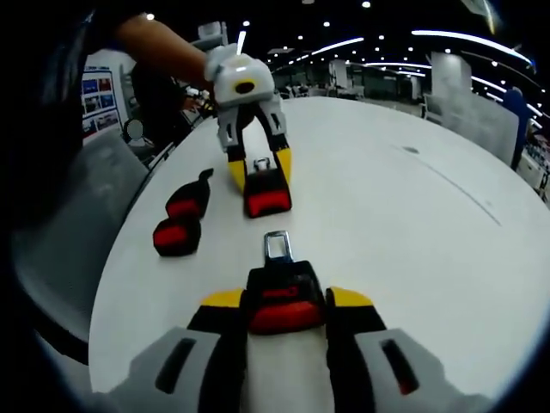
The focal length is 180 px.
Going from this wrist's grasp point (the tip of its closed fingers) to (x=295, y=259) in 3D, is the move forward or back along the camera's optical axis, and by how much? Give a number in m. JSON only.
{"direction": "forward", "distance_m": 0.027}

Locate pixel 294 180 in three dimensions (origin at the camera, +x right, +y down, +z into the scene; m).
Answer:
(0.019, -0.044, 0.256)

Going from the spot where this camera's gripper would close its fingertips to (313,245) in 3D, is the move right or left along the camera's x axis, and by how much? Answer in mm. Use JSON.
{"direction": "right", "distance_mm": 25}

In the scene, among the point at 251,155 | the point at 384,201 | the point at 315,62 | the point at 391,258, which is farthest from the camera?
the point at 315,62

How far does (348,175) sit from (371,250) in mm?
136

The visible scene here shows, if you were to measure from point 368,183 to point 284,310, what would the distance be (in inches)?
7.92

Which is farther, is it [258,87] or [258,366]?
[258,87]

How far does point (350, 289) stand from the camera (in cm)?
12.3

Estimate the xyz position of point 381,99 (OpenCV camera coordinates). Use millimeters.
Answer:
(3186, -3525, 4293)

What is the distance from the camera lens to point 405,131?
0.429 metres

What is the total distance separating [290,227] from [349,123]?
1.560ft

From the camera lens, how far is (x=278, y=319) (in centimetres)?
9.4

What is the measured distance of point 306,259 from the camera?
15.1cm

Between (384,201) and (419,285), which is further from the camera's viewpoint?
(384,201)

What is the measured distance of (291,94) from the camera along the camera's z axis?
4.819 meters

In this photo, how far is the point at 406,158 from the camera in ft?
0.925

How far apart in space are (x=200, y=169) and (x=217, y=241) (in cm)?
22.2

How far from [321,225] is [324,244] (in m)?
0.025

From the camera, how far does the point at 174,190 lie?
0.288 m

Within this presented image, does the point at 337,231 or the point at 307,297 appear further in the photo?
the point at 337,231

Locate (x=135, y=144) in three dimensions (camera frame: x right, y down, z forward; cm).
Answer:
(-121.6, -55.0, 107.5)

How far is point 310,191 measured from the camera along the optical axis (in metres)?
0.228

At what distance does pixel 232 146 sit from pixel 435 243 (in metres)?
0.265

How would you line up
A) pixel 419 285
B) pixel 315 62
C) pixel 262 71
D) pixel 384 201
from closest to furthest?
pixel 419 285 < pixel 262 71 < pixel 384 201 < pixel 315 62

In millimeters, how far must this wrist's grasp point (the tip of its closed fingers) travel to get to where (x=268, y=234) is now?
63

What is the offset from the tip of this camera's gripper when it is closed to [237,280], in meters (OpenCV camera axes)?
(-0.040, -0.003, 0.016)

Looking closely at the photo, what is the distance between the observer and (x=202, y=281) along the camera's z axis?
14.2cm
